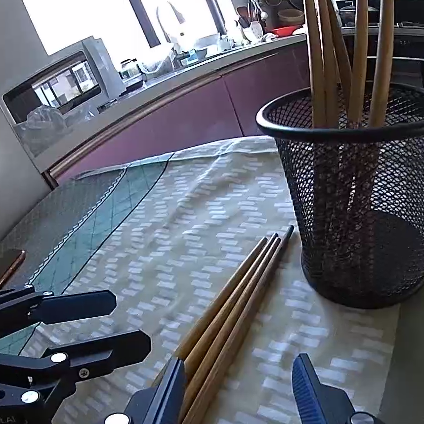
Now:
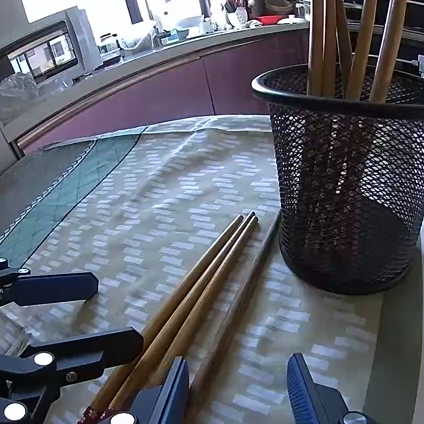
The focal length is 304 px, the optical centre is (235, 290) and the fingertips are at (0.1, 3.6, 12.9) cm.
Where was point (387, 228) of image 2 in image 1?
[400, 240]
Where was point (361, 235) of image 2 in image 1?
[375, 250]
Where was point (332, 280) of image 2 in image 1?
[351, 295]
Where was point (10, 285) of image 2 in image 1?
[36, 306]
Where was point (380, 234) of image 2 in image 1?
[393, 247]
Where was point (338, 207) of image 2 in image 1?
[350, 225]
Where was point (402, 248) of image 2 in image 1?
[416, 259]
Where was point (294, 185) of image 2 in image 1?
[307, 208]
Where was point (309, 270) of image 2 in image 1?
[329, 286]
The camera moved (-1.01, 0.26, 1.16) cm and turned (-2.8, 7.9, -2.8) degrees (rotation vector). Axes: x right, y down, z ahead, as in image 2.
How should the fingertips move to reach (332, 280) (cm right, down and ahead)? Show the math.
Same point in image 1: (351, 295)
Lens distortion: too large to triangulate
Estimated depth ≈ 14.5 cm
Right of the camera ≈ 4.8 cm
Down from the camera ≈ -0.5 cm
From the fingertips = (right, down, depth) − fingertips = (4.8, -0.5, 14.5) − (0.1, 3.6, 12.9) = (4.7, -4.1, 1.6) cm
Between the fingers? no
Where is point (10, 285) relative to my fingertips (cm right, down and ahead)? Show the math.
Same point in image 1: (36, 306)
Lens distortion: too large to triangulate
Estimated depth ≈ 13.7 cm
Right of the camera ≈ -12.7 cm
Down from the camera ≈ -0.3 cm
From the fingertips = (right, down, depth) − fingertips = (-12.7, -0.3, 13.7) − (0.1, 3.6, 12.9) = (-12.8, -3.9, 0.8) cm
Between the fingers? no
